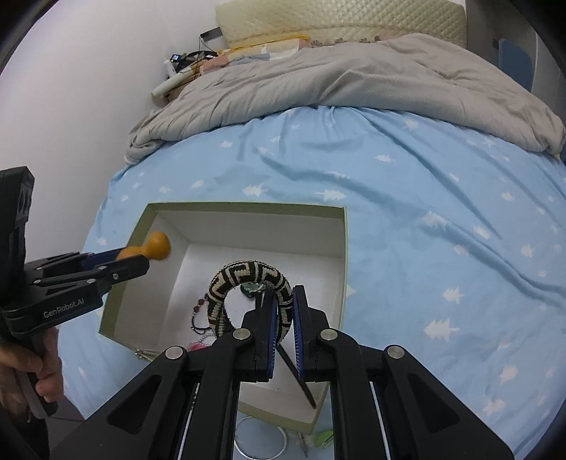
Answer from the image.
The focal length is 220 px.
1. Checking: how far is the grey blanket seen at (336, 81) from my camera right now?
41.0 centimeters.
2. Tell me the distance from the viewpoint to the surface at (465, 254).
21.9 centimeters.
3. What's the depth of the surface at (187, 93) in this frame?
65.8 centimeters.
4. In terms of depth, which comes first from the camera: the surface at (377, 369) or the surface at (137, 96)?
The surface at (377, 369).
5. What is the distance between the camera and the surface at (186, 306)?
27.9 centimeters.
